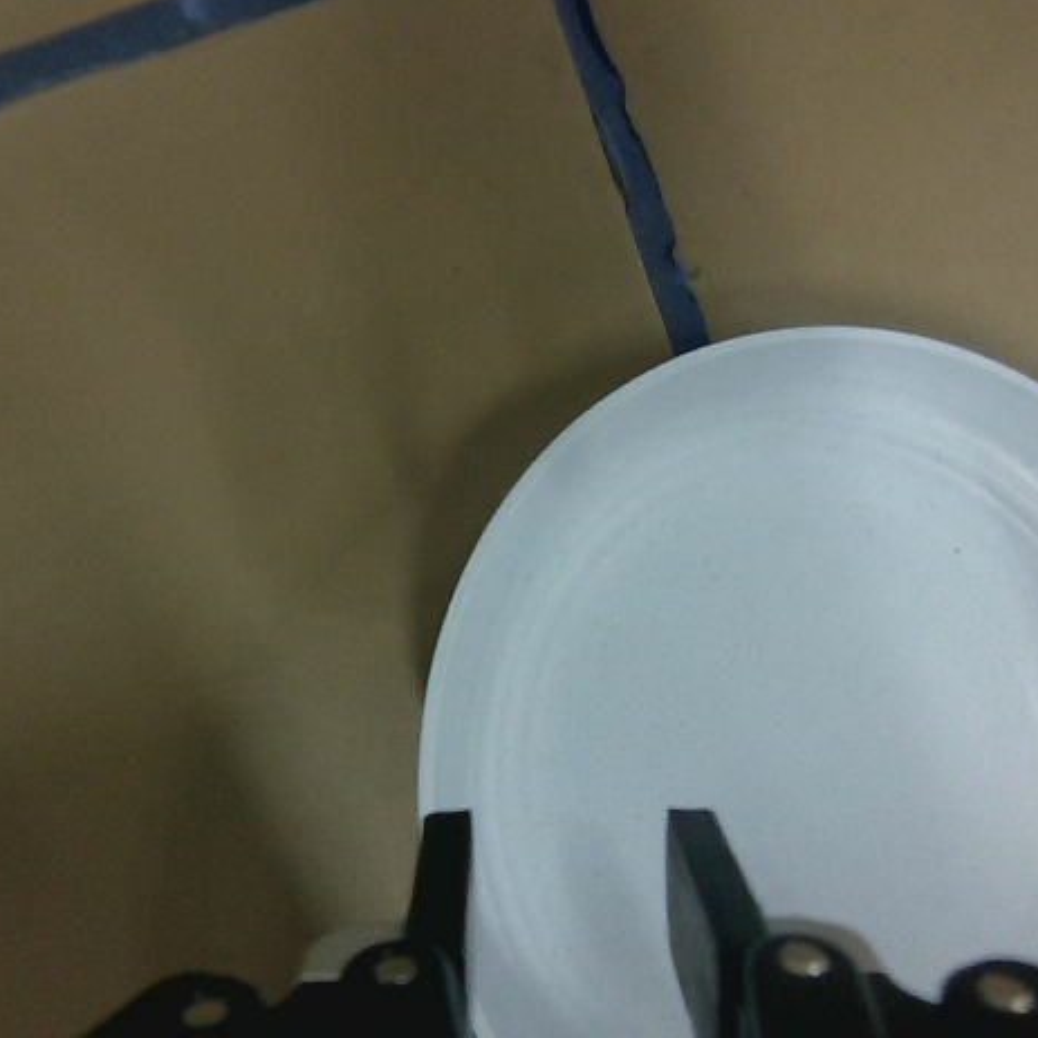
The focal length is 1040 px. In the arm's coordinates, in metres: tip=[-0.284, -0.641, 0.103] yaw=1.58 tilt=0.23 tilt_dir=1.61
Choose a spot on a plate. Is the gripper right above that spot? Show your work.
Plate: at (841, 680)
Where the gripper would land: (460, 718)
Offset right in the image ~ 0.104 m
Offset up in the image ~ 0.000 m
Image right, in the arm's axes = (cos(yaw), sin(yaw)) = (cos(1.58), sin(1.58)) = (-0.009, 1.000)
Image up, in the arm's axes = (-sin(yaw), cos(yaw)) = (-1.000, -0.009)
Move = offset right * image right + offset up * image up = 0.104 * (-0.009, 1.000) + 0.000 * (-1.000, -0.009) = (-0.001, 0.104) m
Goal = tip + move = (-0.284, -0.641) + (-0.001, 0.104) = (-0.285, -0.537) m
Length of the move = sqrt((-0.001)**2 + 0.104**2) = 0.104 m
Lined up (within 0.02 m)? 0.104 >= 0.02, so no
